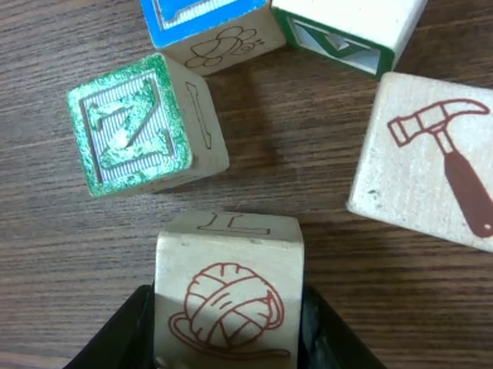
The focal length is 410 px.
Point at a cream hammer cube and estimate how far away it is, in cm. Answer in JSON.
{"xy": [453, 132], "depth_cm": 7.9}
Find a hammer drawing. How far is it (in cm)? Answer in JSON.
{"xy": [428, 121], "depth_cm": 8.0}
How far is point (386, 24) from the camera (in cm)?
8.3
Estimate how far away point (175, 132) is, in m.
0.096
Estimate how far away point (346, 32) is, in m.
0.086
